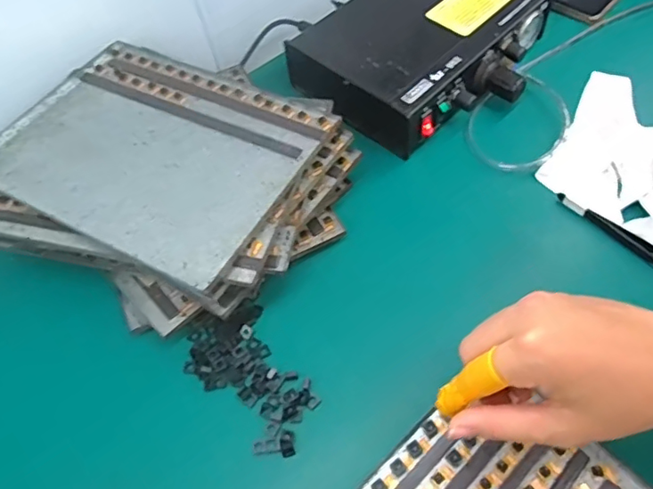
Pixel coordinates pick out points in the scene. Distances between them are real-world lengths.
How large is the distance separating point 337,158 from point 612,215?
9.18 inches

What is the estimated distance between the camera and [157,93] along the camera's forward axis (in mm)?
501

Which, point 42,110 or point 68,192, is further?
point 42,110

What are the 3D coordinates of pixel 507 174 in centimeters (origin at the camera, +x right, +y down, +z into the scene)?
(16.4, -6.4, 48.6)

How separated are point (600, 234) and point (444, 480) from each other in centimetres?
23.3

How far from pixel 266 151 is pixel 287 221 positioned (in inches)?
2.37

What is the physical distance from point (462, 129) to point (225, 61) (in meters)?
0.31

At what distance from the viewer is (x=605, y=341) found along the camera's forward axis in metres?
0.25

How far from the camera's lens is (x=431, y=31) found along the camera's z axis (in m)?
0.51

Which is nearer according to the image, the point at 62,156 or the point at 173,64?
the point at 62,156

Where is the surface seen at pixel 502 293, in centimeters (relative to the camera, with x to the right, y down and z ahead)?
(15.4, 4.2, 47.6)

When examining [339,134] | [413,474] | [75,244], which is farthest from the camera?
[339,134]

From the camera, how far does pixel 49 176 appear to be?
1.505ft

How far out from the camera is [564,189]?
0.46 m

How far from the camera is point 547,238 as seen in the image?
1.510 feet

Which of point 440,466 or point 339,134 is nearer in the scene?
point 440,466

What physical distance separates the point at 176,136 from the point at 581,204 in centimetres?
34.2

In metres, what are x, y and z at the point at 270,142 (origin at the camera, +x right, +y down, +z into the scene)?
(-0.044, -0.083, 0.449)

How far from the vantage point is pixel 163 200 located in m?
0.43

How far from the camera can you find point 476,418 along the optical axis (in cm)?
28.4

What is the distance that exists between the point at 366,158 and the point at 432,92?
85 millimetres

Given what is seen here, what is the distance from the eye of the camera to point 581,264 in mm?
444

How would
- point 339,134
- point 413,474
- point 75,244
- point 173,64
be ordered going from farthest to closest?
point 173,64 > point 339,134 > point 75,244 > point 413,474
